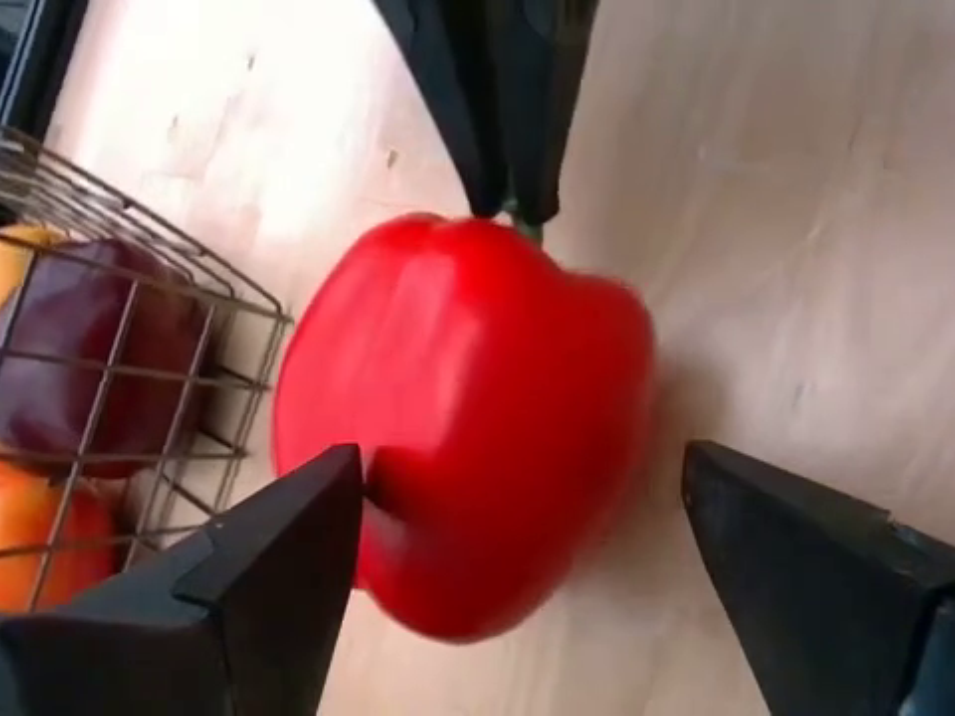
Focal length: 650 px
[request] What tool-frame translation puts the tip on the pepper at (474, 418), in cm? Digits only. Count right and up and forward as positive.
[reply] -0.8, 1.1, -0.1
